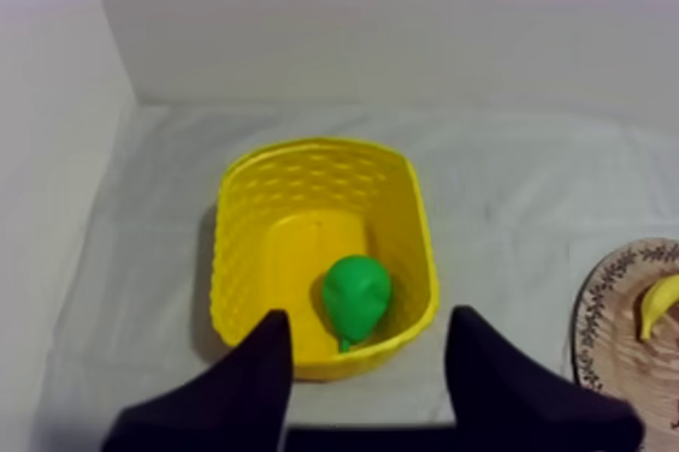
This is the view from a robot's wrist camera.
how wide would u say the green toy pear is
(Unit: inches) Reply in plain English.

Approximately 2.8 inches.

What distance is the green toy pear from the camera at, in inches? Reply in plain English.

That's 17.6 inches.

